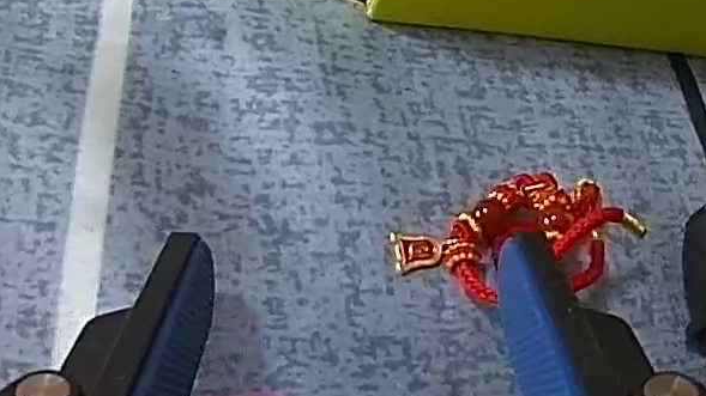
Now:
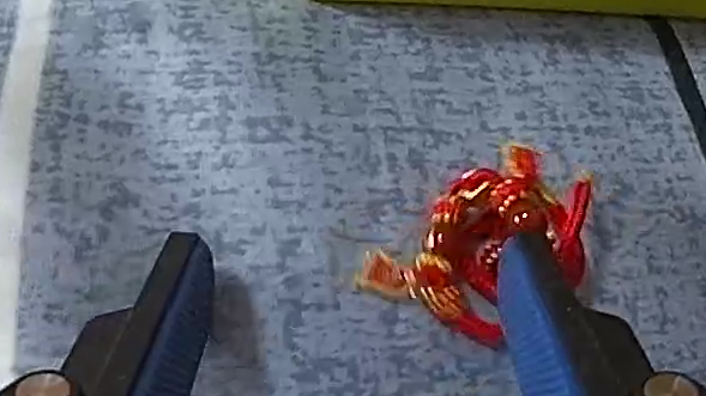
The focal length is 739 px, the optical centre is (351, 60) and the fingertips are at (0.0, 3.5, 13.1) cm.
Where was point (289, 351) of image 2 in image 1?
[349, 328]
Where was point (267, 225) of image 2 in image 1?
[330, 217]
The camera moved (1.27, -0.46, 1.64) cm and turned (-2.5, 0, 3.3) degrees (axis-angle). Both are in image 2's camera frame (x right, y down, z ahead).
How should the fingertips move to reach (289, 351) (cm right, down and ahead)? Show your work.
Same point in image 1: (349, 328)
Lens distortion: significant, but it mostly cancels in the depth
With the camera's turn undone = (349, 328) rotated by (2.5, 0, -3.3) degrees = (363, 292)
Disparity in x = 363 - 289 = 74 px
Pixels from centre = 363 - 351 = 12 px
Depth = (focal length * move right - pixels from centre * move ahead) / disparity = (739 * 1.27 - 12 * 1.64) / 74 = (938.53 - 19.68) / 74 = 918.85 / 74 = 12.4 cm
Right of the camera ≈ -1.1 cm
Down from the camera ≈ 5.2 cm
Offset = (right, down, depth) - fingertips = (-1.1, 5.2, 12.4) - (0.0, 3.5, 13.1) = (-1.1, 1.7, -0.7) cm
Between the fingers? maybe
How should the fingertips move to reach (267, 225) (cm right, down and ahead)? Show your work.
Same point in image 1: (330, 217)
Lens distortion: small
With the camera's turn undone = (330, 217) rotated by (2.5, 0, -3.3) degrees = (338, 185)
Disparity in x = 338 - 267 = 71 px
Pixels from centre = 338 - 351 = -13 px
Depth = (focal length * move right - pixels from centre * move ahead) / disparity = (739 * 1.27 - (-13) * 1.64) / 71 = (938.53 - (-21.32)) / 71 = 959.85 / 71 = 13.5 cm
Right of the camera = (x - centre x) * depth / focal length = (267 - 351) * 13.5 / 739 = -1.5 cm
Down from the camera = (y - centre y) * depth / focal length = (225 - 60) * 13.5 / 739 = 3.0 cm
Offset = (right, down, depth) - fingertips = (-1.5, 3.0, 13.5) - (0.0, 3.5, 13.1) = (-1.5, -0.5, 0.4) cm
Between the fingers? maybe
